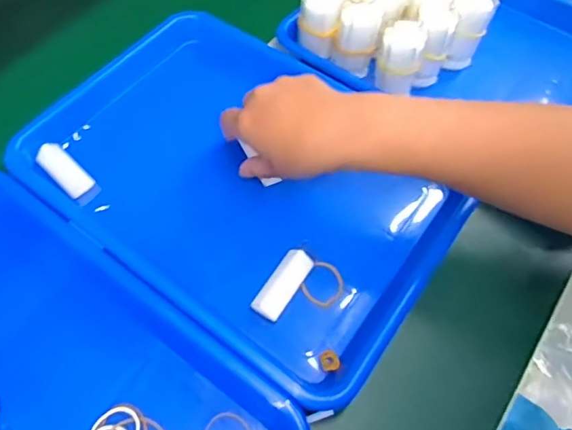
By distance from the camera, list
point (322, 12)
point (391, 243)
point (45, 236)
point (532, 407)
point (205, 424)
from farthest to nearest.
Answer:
1. point (532, 407)
2. point (322, 12)
3. point (391, 243)
4. point (45, 236)
5. point (205, 424)

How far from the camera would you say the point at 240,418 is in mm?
349

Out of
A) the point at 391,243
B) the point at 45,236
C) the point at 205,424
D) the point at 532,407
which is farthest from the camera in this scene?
the point at 532,407

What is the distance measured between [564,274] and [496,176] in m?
0.14

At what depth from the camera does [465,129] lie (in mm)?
339

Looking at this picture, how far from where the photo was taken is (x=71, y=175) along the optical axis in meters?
0.42

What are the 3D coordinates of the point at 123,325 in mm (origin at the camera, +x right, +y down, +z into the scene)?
(-117, 77, 365)

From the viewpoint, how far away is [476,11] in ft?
1.59

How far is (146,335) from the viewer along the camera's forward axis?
1.194 ft

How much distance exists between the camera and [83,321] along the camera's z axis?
363mm

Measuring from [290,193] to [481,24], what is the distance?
0.23 metres

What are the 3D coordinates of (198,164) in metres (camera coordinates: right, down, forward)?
(-0.082, -0.046, 0.468)

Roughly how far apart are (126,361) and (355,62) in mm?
332

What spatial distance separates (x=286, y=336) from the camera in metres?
0.38

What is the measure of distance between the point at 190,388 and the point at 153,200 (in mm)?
161

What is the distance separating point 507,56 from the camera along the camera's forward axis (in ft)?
1.93

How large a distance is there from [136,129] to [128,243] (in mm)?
129

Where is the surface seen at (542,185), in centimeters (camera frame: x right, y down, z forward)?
(15.1, -1.8, 33.6)

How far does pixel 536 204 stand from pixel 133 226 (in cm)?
28.5

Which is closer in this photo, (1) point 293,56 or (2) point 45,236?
(2) point 45,236

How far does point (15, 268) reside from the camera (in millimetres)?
371

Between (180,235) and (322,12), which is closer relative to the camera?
(180,235)

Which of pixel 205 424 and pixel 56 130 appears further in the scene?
pixel 56 130
